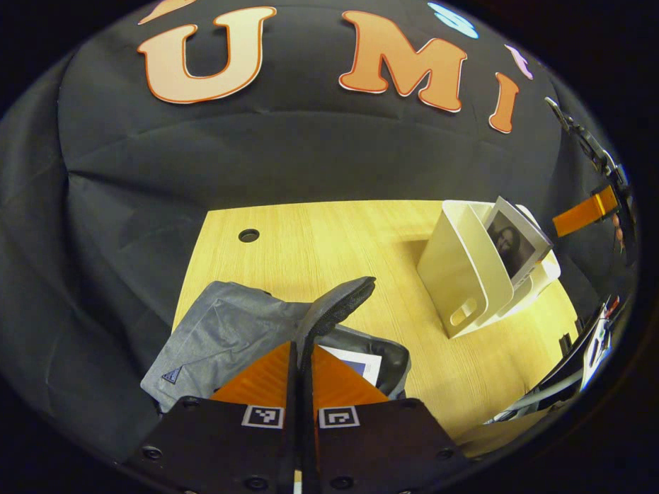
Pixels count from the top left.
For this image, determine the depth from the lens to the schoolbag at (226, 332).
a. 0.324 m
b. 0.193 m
a. 0.324 m

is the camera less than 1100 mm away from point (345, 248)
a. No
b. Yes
b. Yes

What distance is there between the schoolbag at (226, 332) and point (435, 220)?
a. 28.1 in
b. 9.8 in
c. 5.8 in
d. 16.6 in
a. 28.1 in

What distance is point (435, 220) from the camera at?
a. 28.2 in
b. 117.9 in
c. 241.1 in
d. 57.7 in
a. 28.2 in

